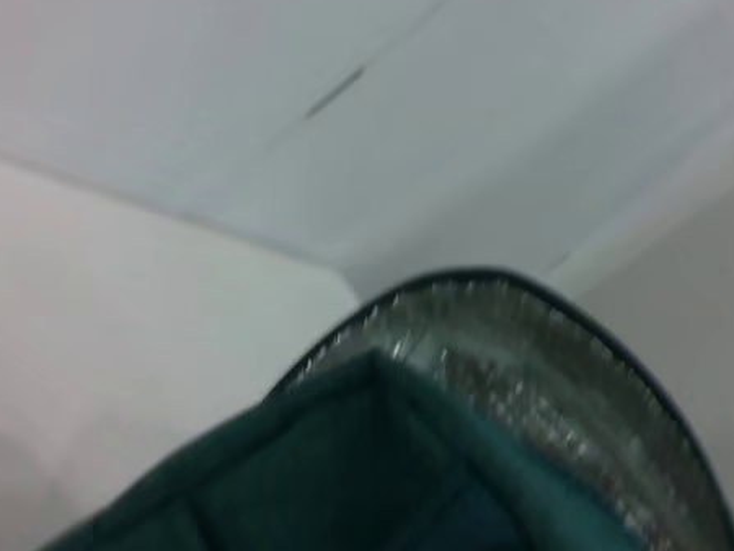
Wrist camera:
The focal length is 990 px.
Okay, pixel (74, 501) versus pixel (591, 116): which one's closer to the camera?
I'd say pixel (74, 501).
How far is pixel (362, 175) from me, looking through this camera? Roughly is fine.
Roughly 70 cm from the viewpoint.
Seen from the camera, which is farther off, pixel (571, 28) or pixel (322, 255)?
I think pixel (322, 255).
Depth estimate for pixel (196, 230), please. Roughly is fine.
Maybe 63 cm.
